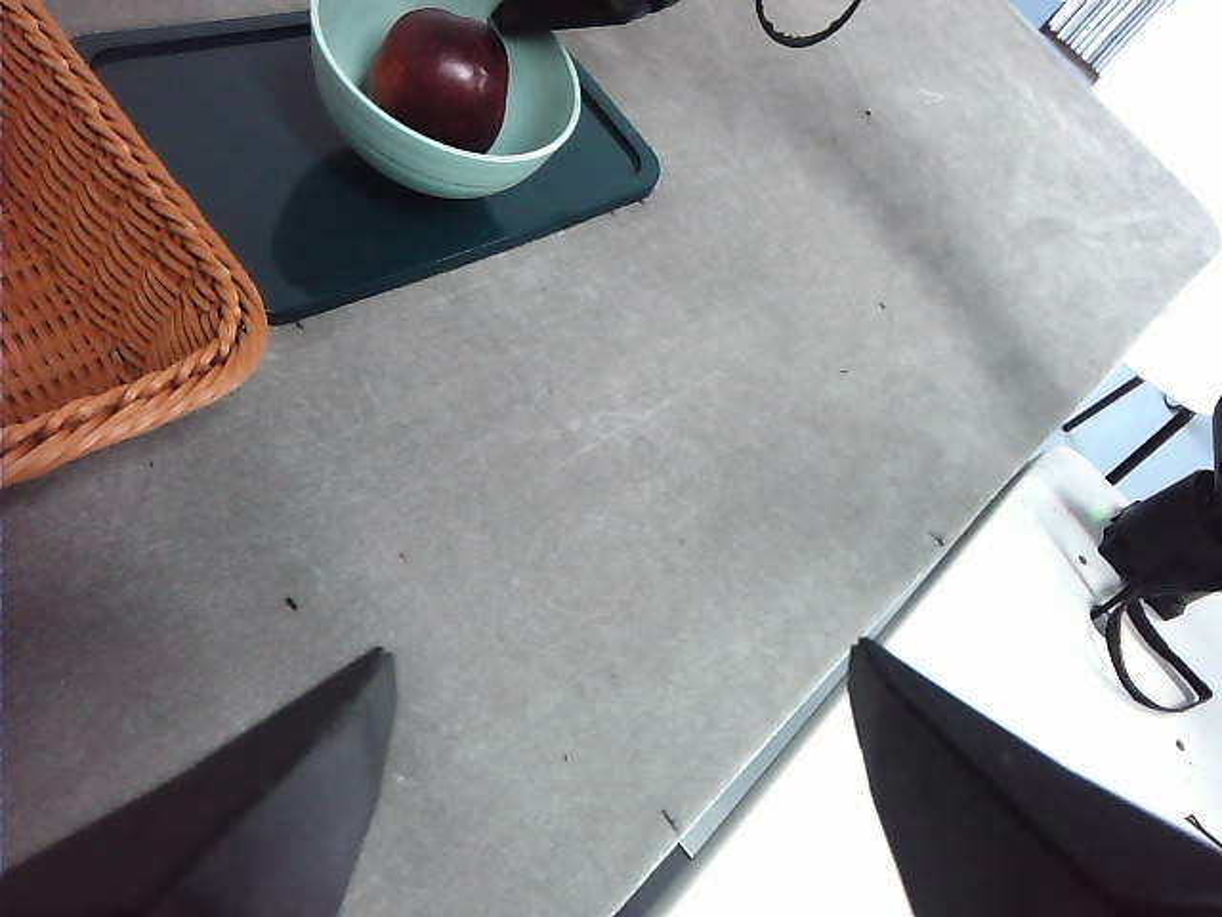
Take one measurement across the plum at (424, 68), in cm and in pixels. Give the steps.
Actual size ≈ 5.9 cm
Edges: (377, 51), (506, 98)
Size in pixels = sqrt((506 - 377)^2 + (98 - 51)^2) = 137 px
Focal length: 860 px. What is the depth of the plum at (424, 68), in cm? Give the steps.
Depth = focal length * actual size / size in pixels = 860 * 5.9 / 137 = 37.0 cm
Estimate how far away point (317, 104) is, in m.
0.426
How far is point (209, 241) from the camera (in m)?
0.292
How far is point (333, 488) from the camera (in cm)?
33.6
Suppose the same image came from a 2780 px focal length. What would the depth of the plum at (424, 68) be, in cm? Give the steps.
Depth = focal length * actual size / size in pixels = 2780 * 5.9 / 137 = 119.7 cm
